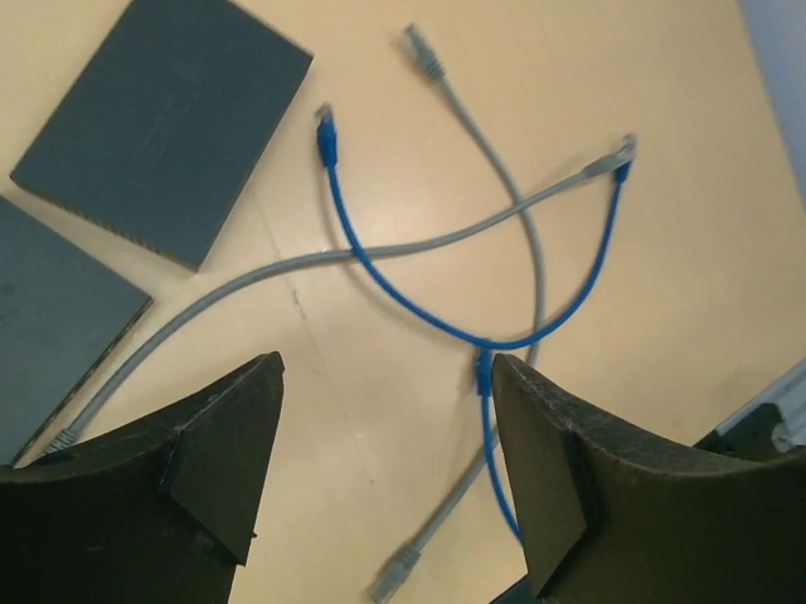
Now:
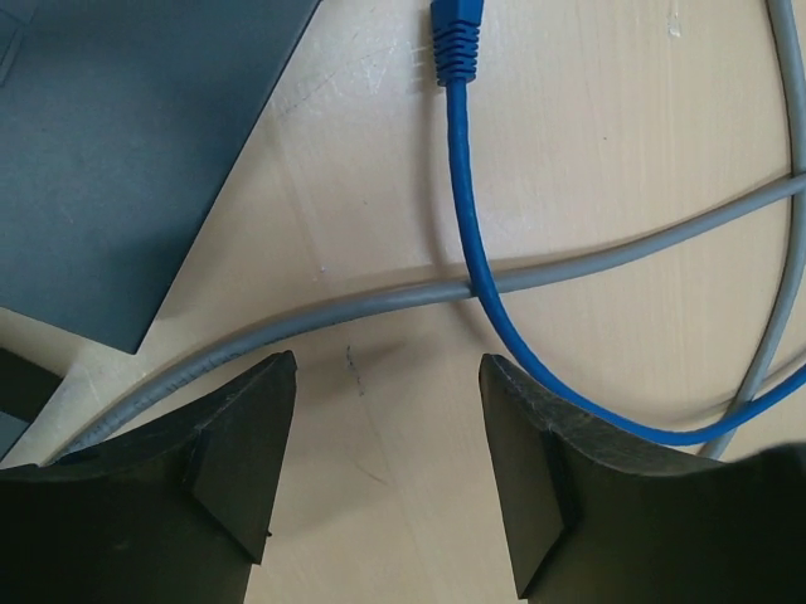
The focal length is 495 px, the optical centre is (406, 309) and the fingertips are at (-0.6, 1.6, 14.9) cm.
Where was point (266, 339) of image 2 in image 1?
[247, 281]
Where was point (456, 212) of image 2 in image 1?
[341, 222]
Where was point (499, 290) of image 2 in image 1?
[371, 260]
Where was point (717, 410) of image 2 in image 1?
[528, 329]
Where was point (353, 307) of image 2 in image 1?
[293, 263]
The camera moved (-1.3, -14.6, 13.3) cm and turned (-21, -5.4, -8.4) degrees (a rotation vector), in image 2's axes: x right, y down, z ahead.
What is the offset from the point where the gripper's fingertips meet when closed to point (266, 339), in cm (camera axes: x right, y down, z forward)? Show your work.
Match in image 1: (247, 281)
Lens distortion: small
Corrected for the turn = (247, 281) rotated by (21, 5.4, 8.4) degrees = (304, 68)
Shift in y = 68 - 339 = -271 px
Pixels from centre = 68 - 309 = -241 px
Depth = (focal length * move down - pixels from centre * move ahead) / shift = (495 * (-14.6) - (-241) * 13.3) / (-271) = (-7227 - (-3205.3)) / (-271) = -4021.7 / (-271) = 14.8 cm
Right of the camera = (x - centre x) * depth / focal length = (266 - 406) * 14.8 / 495 = -4.2 cm
Down from the camera = (y - centre y) * depth / focal length = (339 - 309) * 14.8 / 495 = 0.9 cm
From the fingertips = (right, down, depth) - fingertips = (-4.2, 0.9, 14.8) - (-0.6, 1.6, 14.9) = (-3.6, -0.7, -0.1) cm
Would closing now pinch that exact spot? maybe
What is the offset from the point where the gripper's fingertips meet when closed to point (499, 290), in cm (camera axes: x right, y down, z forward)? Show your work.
Match in image 1: (371, 260)
Lens distortion: small
Corrected for the turn = (371, 260) rotated by (21, 5.4, 8.4) degrees = (440, 60)
Shift in y = 60 - 290 = -230 px
Pixels from centre = 60 - 309 = -249 px
Depth = (focal length * move down - pixels from centre * move ahead) / shift = (495 * (-14.6) - (-249) * 13.3) / (-230) = (-7227 - (-3311.7)) / (-230) = -3915.3 / (-230) = 17.0 cm
Right of the camera = (x - centre x) * depth / focal length = (499 - 406) * 17.0 / 495 = 3.2 cm
Down from the camera = (y - centre y) * depth / focal length = (290 - 309) * 17.0 / 495 = -0.7 cm
From the fingertips = (right, down, depth) - fingertips = (3.2, -0.7, 17.0) - (-0.6, 1.6, 14.9) = (3.8, -2.3, 2.1) cm
Would closing now pinch that exact spot? no
